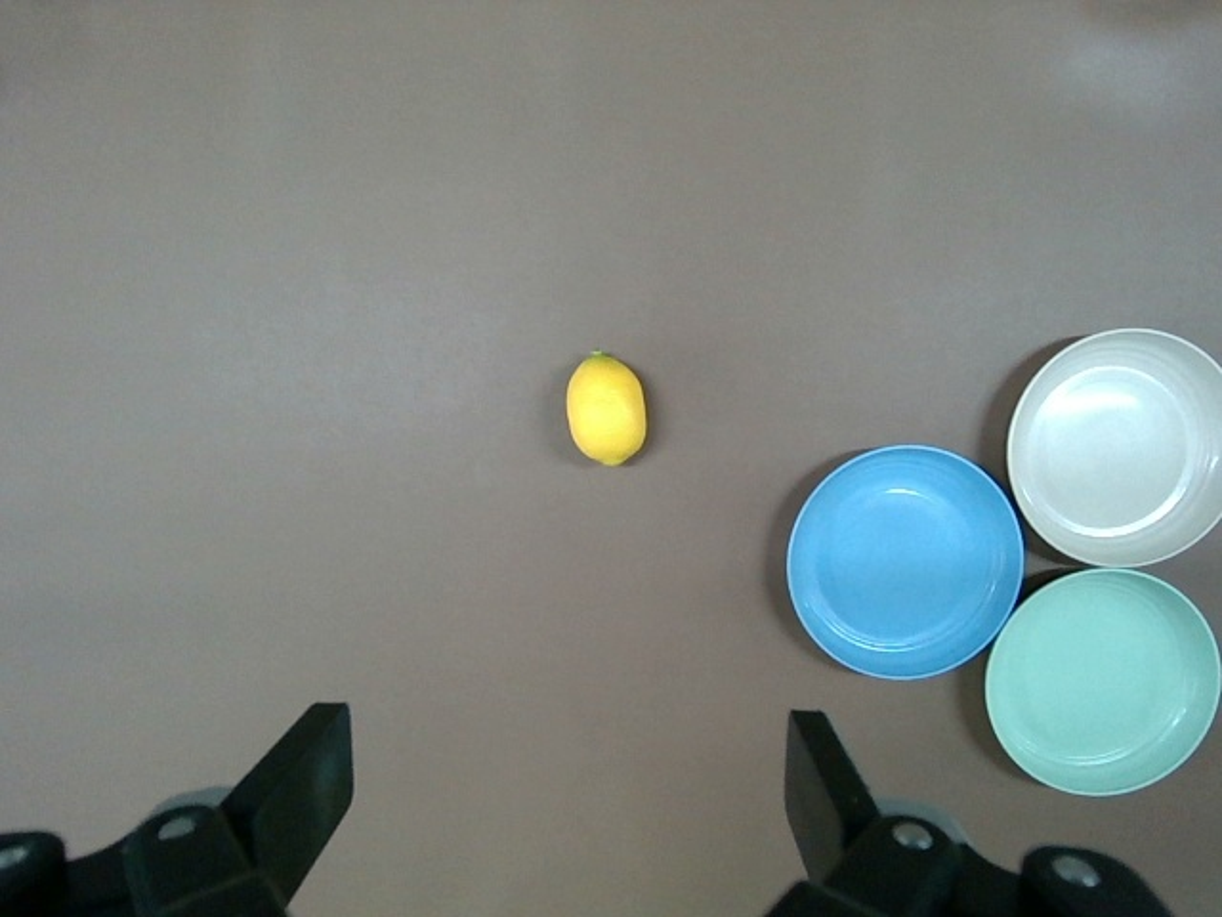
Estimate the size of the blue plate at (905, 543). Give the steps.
True span ≈ 19.6 cm
Edge pixels: (787, 561), (1022, 561)
Apparent span = 1022 - 787 = 235 px
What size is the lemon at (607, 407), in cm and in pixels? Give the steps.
True span ≈ 8.8 cm
Edge pixels: (607, 354), (607, 465)
Apparent span = 465 - 354 = 111 px
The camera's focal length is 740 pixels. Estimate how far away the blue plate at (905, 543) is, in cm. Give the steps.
Distance from the camera = focal length × true span / apparent span = 740 × 19.6 / 235 = 61.7 cm
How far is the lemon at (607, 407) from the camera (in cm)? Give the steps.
Distance from the camera = focal length × true span / apparent span = 740 × 8.8 / 111 = 58.7 cm
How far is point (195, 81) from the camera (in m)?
0.61
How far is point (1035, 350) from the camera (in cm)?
62.4
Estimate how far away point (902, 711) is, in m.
0.65
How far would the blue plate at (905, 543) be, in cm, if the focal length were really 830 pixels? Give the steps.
Distance from the camera = focal length × true span / apparent span = 830 × 19.6 / 235 = 69.2 cm
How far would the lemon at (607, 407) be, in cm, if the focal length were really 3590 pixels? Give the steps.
Distance from the camera = focal length × true span / apparent span = 3590 × 8.8 / 111 = 284.6 cm
